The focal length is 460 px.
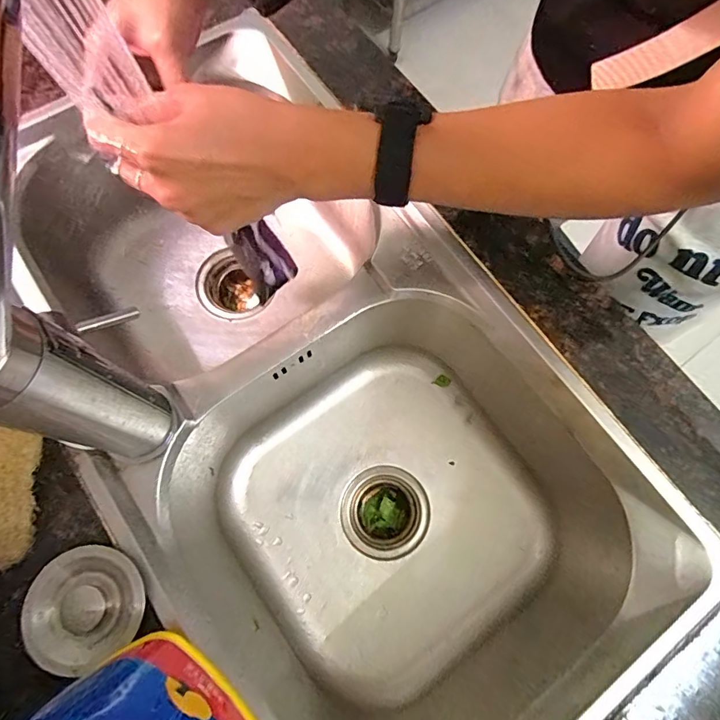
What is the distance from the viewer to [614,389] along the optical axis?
41.4cm

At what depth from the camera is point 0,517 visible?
0.34 metres

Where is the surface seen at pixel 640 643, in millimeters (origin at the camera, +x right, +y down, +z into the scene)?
(223, 226, 358)

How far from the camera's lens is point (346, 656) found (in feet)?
1.65

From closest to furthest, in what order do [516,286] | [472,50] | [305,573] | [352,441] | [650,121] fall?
[650,121] → [516,286] → [305,573] → [352,441] → [472,50]

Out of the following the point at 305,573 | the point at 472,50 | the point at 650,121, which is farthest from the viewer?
the point at 472,50

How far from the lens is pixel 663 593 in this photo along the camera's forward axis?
376 mm

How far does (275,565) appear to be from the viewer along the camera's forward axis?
53.6 cm

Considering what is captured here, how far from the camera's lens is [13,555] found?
1.137ft

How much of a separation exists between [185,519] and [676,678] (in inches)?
16.76

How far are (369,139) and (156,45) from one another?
19.9 cm

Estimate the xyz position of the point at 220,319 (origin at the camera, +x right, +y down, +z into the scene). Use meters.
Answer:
(-0.188, -0.054, 0.623)

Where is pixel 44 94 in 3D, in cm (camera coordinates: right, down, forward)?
(-33.6, -28.3, 49.4)

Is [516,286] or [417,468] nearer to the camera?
[516,286]

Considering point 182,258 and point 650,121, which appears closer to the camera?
point 650,121

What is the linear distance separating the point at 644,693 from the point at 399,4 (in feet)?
6.34

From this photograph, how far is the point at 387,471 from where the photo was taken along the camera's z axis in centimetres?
58.9

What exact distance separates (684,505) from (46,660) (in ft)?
1.67

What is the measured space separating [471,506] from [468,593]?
9.7 centimetres

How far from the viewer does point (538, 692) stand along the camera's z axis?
0.36 meters

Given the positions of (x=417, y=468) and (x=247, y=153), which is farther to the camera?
(x=417, y=468)

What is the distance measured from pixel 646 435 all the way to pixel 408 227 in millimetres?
293

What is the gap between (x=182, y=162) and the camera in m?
0.29
